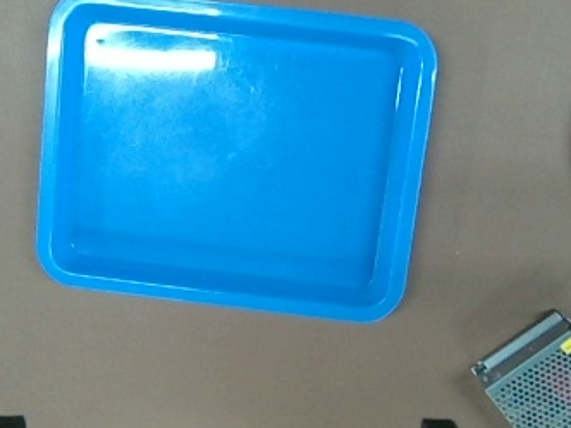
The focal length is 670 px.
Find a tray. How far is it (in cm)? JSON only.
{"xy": [234, 145], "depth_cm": 60.9}
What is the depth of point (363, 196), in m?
0.61
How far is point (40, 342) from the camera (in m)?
0.65
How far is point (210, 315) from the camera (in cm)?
63.6
